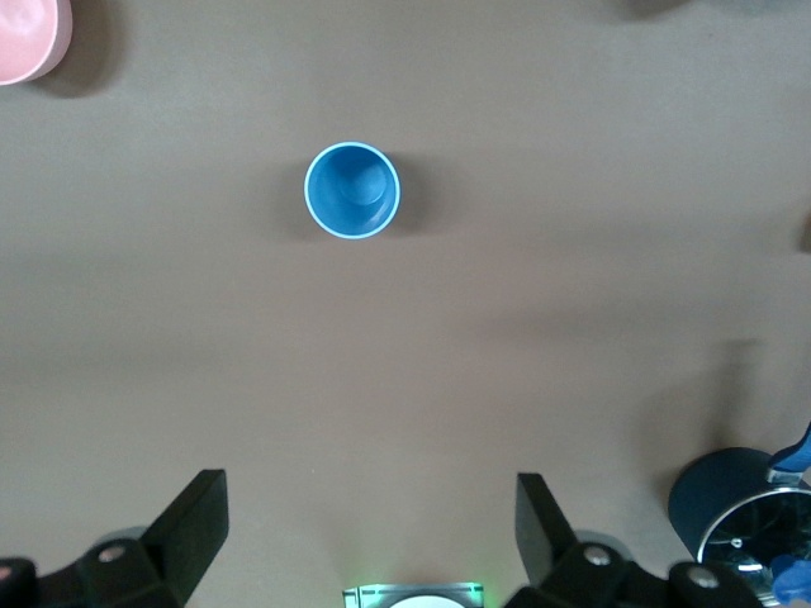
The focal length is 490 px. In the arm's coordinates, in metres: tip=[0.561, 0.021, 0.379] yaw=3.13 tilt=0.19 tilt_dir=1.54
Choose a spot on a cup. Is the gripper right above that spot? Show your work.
Cup: at (350, 183)
Going straight down, the gripper lands at: (395, 256)
Error right in the image: about -0.045 m
Error up in the image: about 0.077 m
Image right, in the arm's axes = (cos(yaw), sin(yaw)) = (cos(3.13), sin(3.13)) = (-1.000, 0.012)
Image up, in the arm's axes = (-sin(yaw), cos(yaw)) = (-0.012, -1.000)
Move = error right * image right + error up * image up = -0.045 * (-1.000, 0.012) + 0.077 * (-0.012, -1.000) = (0.044, -0.078) m
New position = tip + move = (0.561, 0.021) + (0.044, -0.078) = (0.605, -0.057) m
Length of the move = sqrt(0.044^2 + (-0.078)^2) = 0.090 m
Lined up (within 0.02 m)? 0.090 >= 0.02, so no
